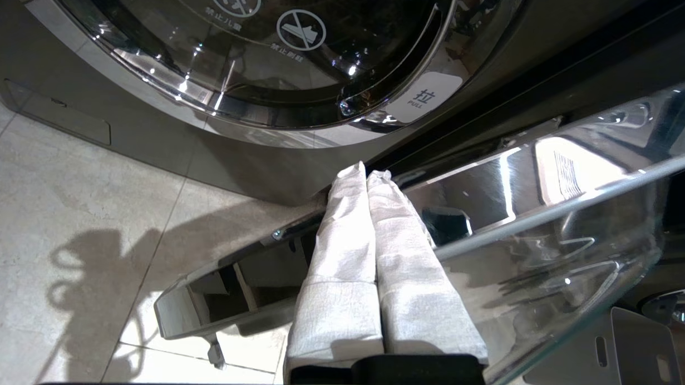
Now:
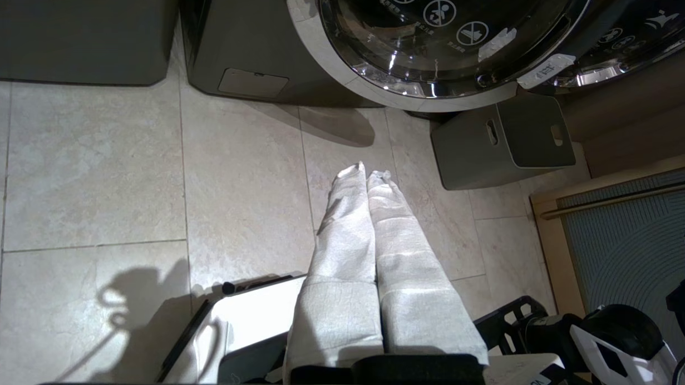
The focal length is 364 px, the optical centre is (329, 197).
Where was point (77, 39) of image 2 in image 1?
[265, 170]
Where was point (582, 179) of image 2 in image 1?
out of view
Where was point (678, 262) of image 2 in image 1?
out of view
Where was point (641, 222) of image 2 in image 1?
out of view
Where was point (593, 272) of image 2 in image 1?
out of view
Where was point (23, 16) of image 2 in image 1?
[238, 150]
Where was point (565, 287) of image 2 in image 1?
out of view
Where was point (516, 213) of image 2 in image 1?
out of view
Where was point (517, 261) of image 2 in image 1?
out of view
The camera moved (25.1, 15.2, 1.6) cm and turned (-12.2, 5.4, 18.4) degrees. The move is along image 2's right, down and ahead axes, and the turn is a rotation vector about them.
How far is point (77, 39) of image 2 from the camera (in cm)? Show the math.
Same point in image 1: (265, 170)
Lens distortion: small
With the camera's turn undone = (265, 170) rotated by (12.2, -5.4, -18.4) degrees = (208, 118)
Disparity in x = 208 - 77 = 131 px
Pixels from centre = 208 - 329 = -121 px
Depth = (focal length * move right - pixels from centre * move ahead) / disparity = (364 * 25.1 - (-121) * 1.6) / 131 = (9136.4 - (-193.6)) / 131 = 9330 / 131 = 71.2 cm
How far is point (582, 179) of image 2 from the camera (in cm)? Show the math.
Same point in image 1: out of view, so can't triangulate
Depth by eye ~ 178.2 cm
